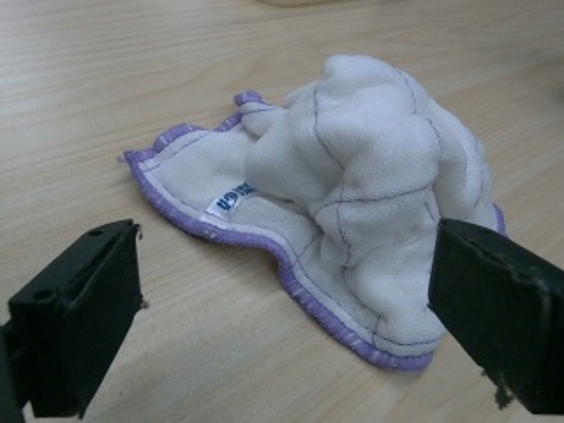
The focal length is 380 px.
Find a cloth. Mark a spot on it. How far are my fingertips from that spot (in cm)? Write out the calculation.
Where the fingertips would meet: at (288, 237), depth ≈ 11.4 cm
Cloth: at (325, 178), depth ≈ 14.3 cm
Ahead = object depth - fingertip depth = 14.3 - 11.4 = 2.9 cm
Right of the fingertips ≈ 1.6 cm
Down from the fingertips ≈ -2.0 cm
Distance = √(ahead² + right² + down²) = √(2.9² + 1.6² + (-2.0)²) = 3.9 cm
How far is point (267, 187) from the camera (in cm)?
15.7
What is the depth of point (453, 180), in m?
0.144
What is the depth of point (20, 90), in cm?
18.6
